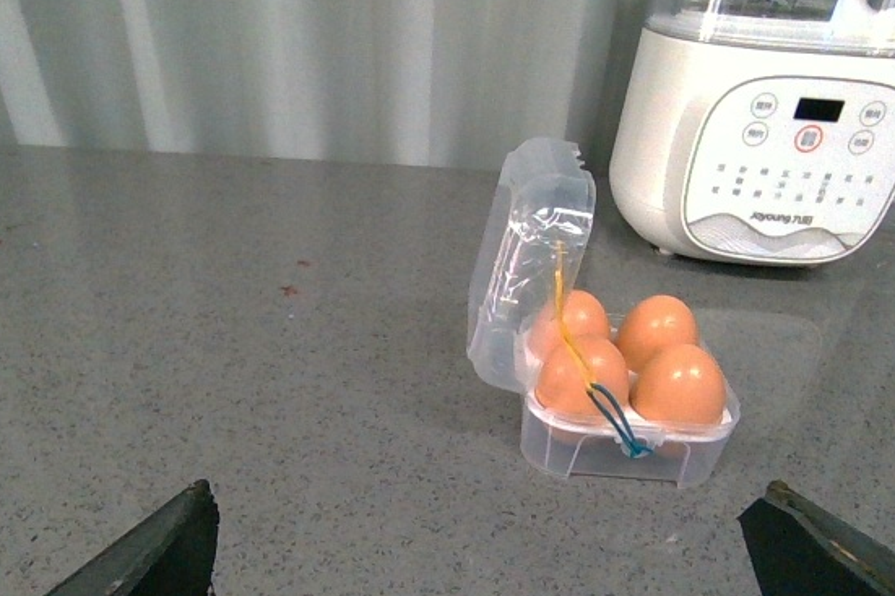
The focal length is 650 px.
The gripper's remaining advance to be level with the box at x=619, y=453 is 6 inches.
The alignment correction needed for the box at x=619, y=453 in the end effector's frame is 3 inches to the right and 4 inches down.
